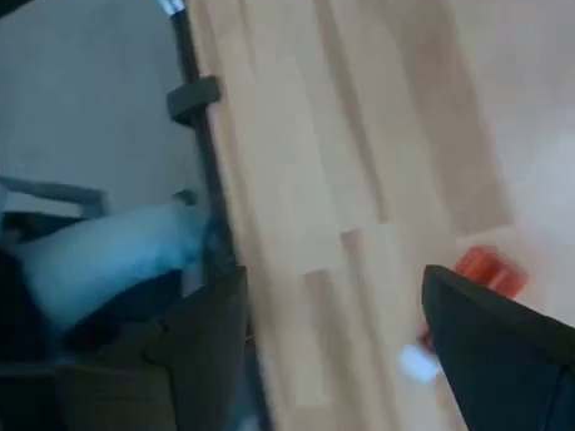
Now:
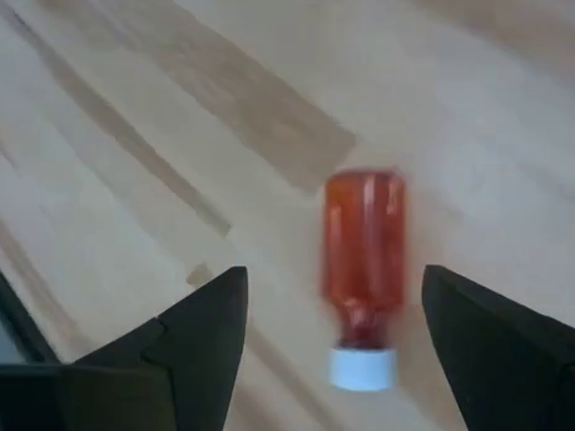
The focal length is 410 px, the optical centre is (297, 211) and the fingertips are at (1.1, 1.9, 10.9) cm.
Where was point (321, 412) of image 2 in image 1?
[384, 380]
